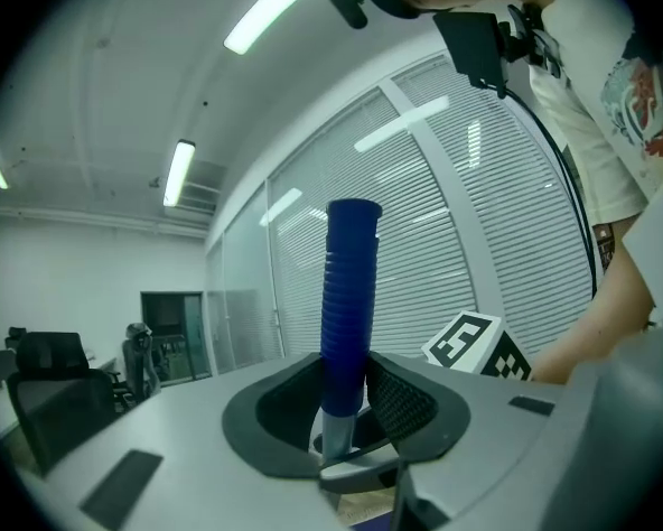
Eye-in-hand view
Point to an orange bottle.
no orange bottle visible
